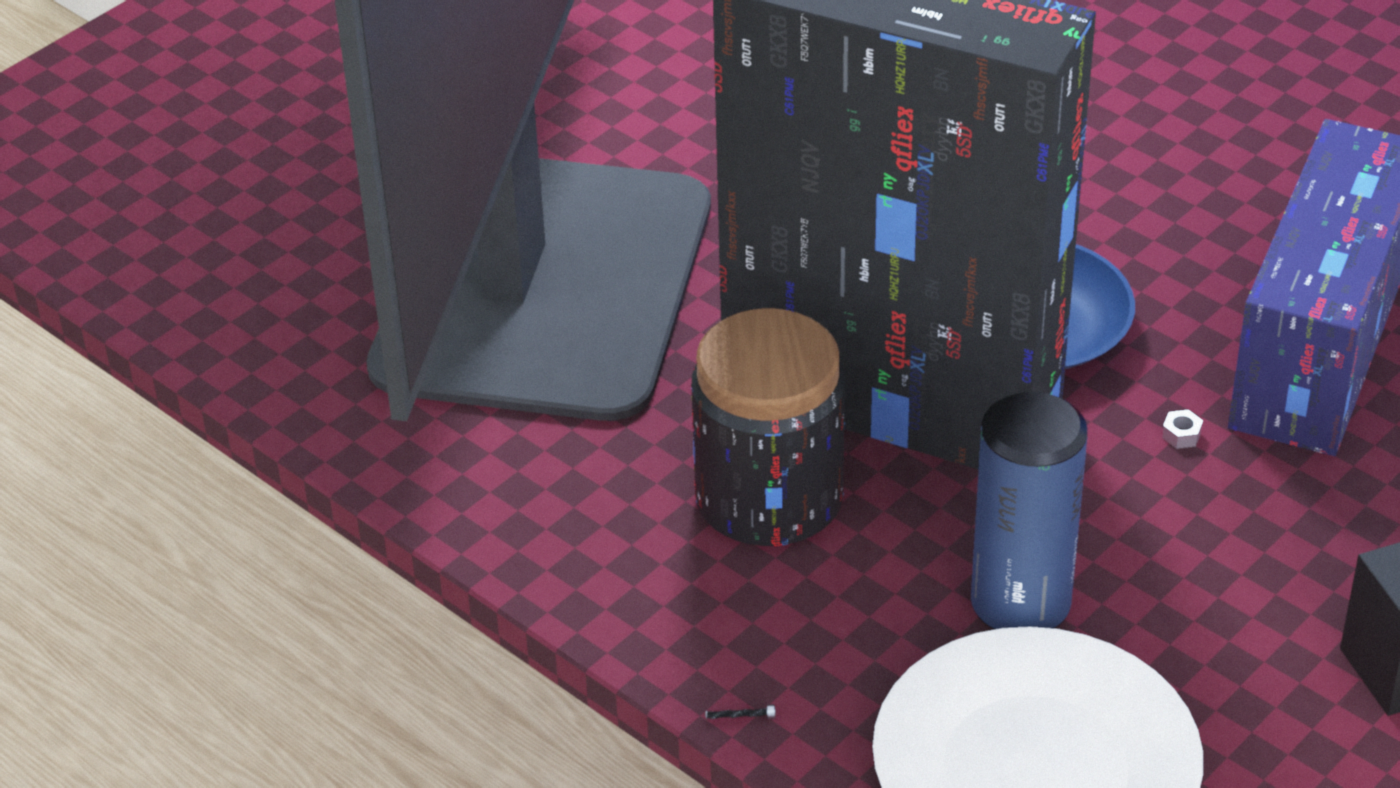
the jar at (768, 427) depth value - 4.8 feet
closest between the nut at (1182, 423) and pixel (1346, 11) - the nut at (1182, 423)
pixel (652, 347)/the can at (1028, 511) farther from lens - pixel (652, 347)
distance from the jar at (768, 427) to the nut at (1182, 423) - 0.9 feet
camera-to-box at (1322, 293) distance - 5.1 feet
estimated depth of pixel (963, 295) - 4.9 feet
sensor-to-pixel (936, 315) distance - 5.0 feet
